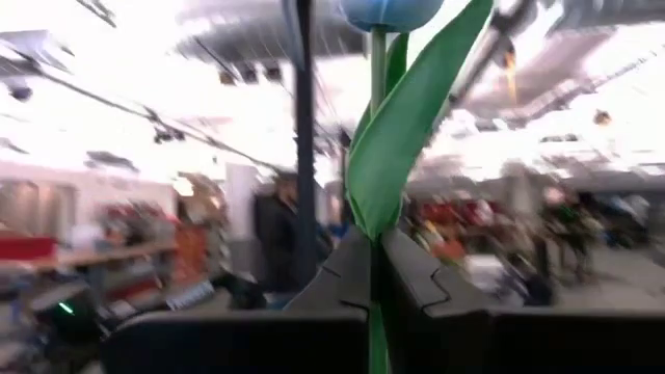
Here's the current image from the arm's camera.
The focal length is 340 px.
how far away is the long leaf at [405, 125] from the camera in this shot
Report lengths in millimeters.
About 95 mm.

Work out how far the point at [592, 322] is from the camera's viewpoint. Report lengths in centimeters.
About 3.4 cm.

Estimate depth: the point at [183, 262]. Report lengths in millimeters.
About 4456 mm.

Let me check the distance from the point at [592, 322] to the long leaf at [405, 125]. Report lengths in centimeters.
About 6.9 cm.

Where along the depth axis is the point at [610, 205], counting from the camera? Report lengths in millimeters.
About 4969 mm.

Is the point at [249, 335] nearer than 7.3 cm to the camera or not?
Yep.

